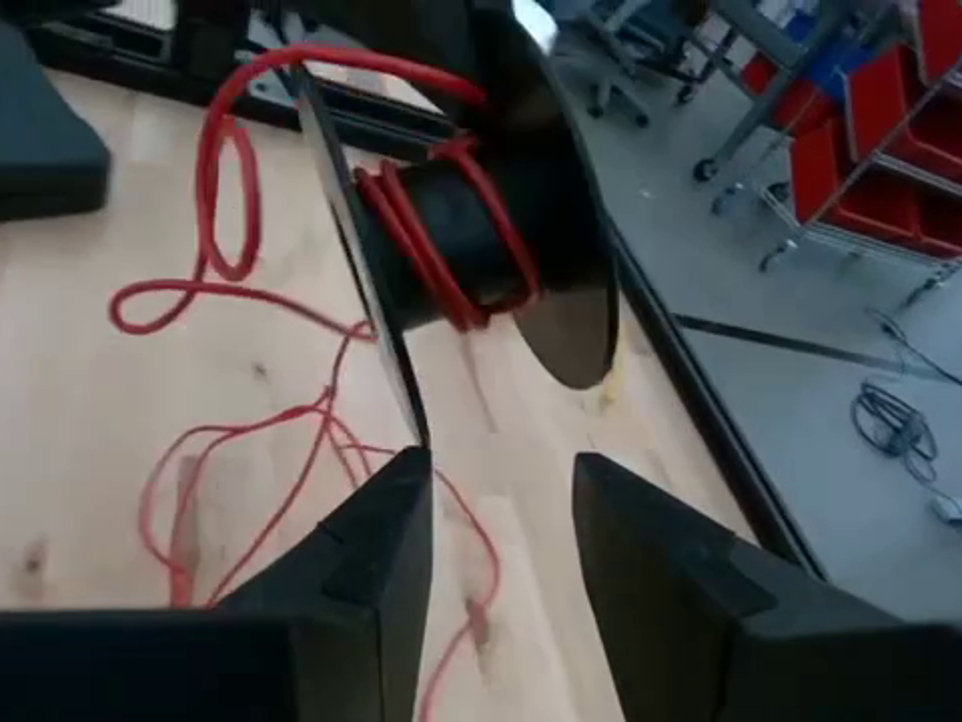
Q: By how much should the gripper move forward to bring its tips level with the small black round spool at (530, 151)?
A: Approx. 5 millimeters
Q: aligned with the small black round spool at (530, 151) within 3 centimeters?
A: No
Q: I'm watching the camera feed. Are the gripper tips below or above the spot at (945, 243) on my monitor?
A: Below
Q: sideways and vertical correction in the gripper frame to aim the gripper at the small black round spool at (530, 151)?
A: 2 millimeters to the right, 52 millimeters up
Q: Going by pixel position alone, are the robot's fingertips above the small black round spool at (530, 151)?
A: No
